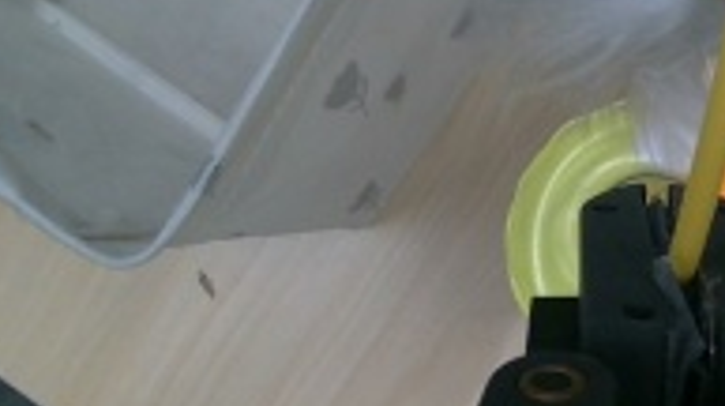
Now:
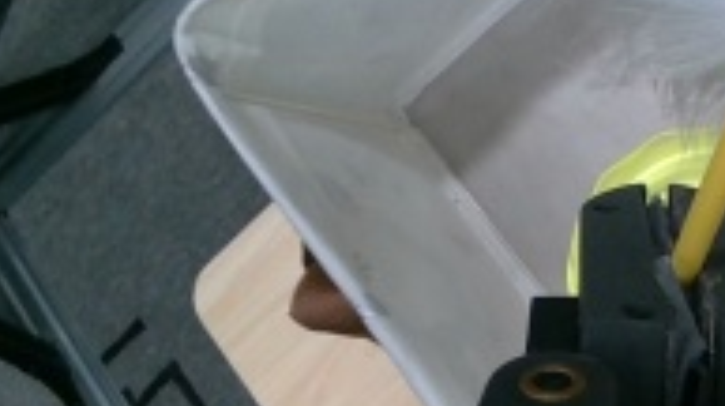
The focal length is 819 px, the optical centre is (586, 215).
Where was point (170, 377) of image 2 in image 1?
out of view
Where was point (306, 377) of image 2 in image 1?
out of view
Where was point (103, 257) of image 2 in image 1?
out of view
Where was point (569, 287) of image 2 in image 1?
[197, 74]
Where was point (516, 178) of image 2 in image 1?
out of view
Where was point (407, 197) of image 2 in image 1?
out of view
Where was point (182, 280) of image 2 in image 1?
out of view
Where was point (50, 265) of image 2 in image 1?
out of view
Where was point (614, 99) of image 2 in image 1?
out of view
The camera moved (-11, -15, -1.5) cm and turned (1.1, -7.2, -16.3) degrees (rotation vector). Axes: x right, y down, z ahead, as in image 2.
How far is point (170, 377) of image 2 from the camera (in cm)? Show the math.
Same point in image 1: out of view, so can't triangulate
Estimated depth: about 123.2 cm
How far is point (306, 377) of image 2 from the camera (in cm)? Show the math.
Same point in image 1: out of view, so can't triangulate
Estimated depth: about 50.0 cm
